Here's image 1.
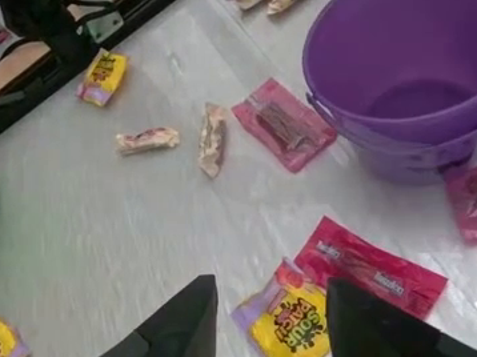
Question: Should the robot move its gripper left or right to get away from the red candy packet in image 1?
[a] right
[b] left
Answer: b

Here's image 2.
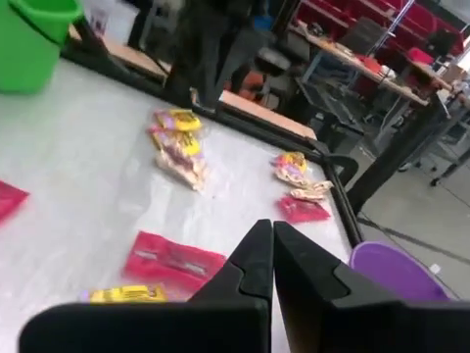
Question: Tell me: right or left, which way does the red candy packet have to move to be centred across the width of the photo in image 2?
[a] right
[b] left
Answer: a

